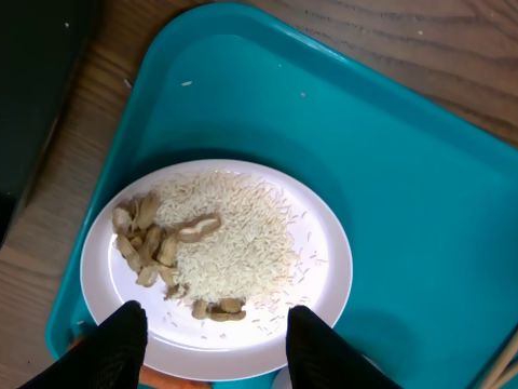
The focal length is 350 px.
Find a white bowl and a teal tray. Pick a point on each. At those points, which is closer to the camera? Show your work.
White bowl: at (206, 350), depth ≈ 28.5 cm
Teal tray: at (446, 203), depth ≈ 23.9 cm
Comparison: 23.9 < 28.5
Answer: teal tray
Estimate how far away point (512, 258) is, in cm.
25.9
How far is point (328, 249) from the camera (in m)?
0.242
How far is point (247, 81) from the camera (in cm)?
20.4
